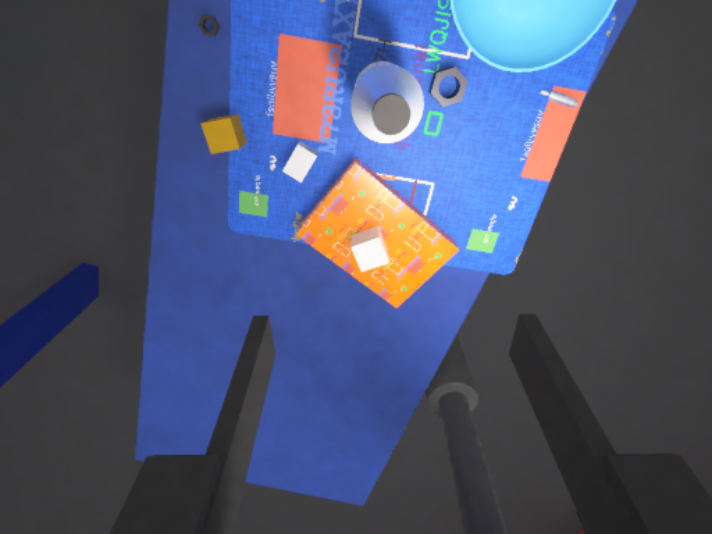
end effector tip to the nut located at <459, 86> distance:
42.8 cm.
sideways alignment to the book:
Right by 3.9 cm.
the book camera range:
54.1 cm.
